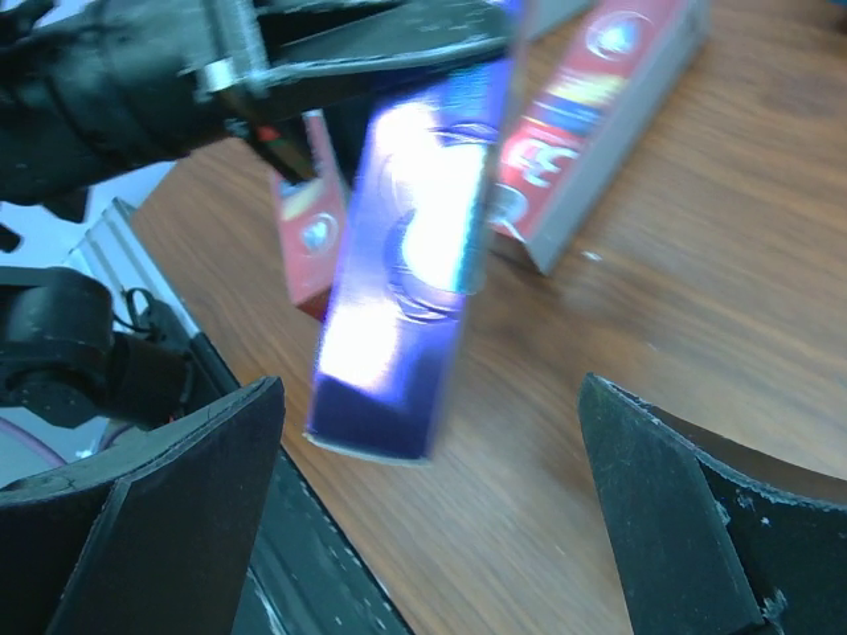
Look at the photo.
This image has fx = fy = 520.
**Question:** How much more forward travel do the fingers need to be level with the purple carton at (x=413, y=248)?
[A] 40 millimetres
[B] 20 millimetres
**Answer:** A

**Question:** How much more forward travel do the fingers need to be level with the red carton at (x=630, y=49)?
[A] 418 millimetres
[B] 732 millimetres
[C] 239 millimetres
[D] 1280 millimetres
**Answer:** C

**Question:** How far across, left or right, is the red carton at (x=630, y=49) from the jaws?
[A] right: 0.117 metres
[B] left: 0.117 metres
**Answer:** A

